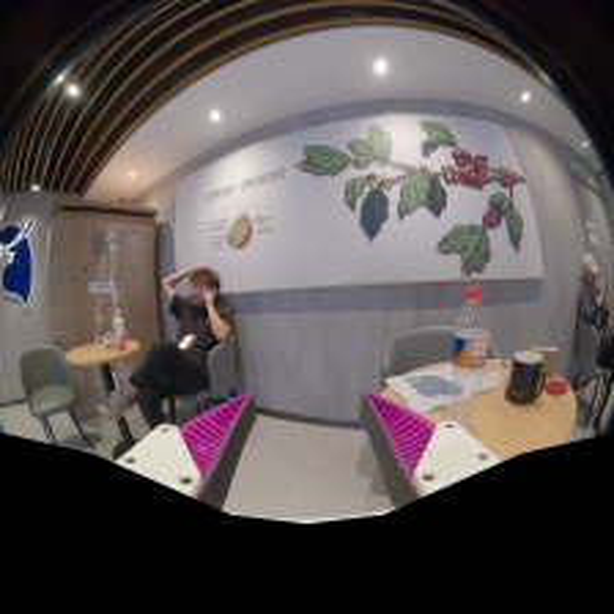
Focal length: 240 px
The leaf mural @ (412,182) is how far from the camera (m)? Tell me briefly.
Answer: The leaf mural @ (412,182) sits about 1.24 metres away.
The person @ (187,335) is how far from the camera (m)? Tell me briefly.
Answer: The person @ (187,335) sits about 1.57 metres away.
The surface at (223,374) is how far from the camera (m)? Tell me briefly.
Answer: The surface at (223,374) sits about 1.52 metres away.
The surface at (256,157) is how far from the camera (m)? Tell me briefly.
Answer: The surface at (256,157) sits about 1.56 metres away.
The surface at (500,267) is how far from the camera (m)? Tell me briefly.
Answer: The surface at (500,267) sits about 1.11 metres away.
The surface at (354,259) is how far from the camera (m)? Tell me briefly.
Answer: The surface at (354,259) sits about 1.43 metres away.
